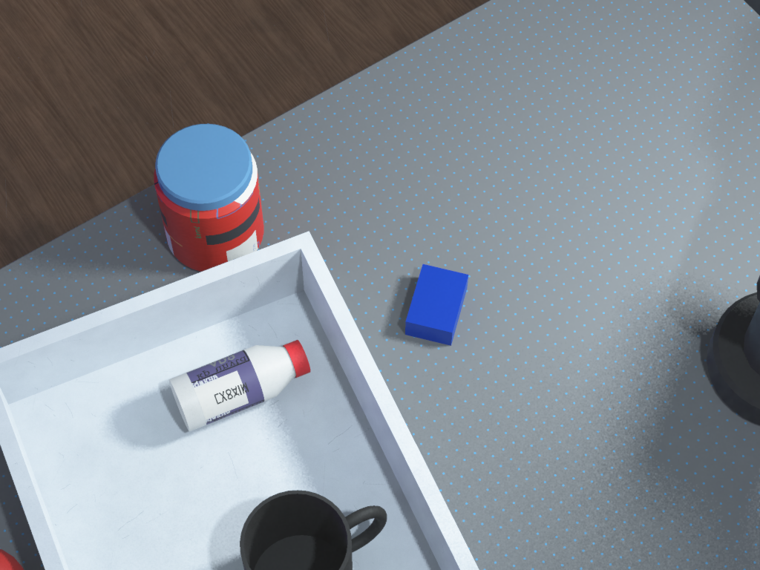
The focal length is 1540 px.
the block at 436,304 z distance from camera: 134 centimetres
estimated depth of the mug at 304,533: 125 centimetres
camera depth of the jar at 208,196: 128 centimetres
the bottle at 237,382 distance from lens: 127 centimetres
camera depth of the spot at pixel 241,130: 255 centimetres
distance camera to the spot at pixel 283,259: 131 centimetres
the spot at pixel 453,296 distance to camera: 134 centimetres
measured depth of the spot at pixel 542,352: 134 centimetres
